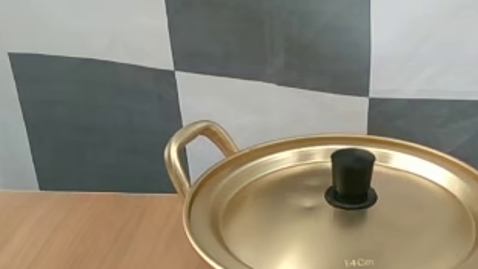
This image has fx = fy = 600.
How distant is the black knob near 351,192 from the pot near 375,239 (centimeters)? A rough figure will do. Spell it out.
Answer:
Three centimetres
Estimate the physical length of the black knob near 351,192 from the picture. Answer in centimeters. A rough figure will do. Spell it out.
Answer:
Three centimetres
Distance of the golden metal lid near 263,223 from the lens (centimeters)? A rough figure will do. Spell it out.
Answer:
Thirty-one centimetres
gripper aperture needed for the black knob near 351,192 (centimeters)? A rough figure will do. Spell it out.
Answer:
Two centimetres
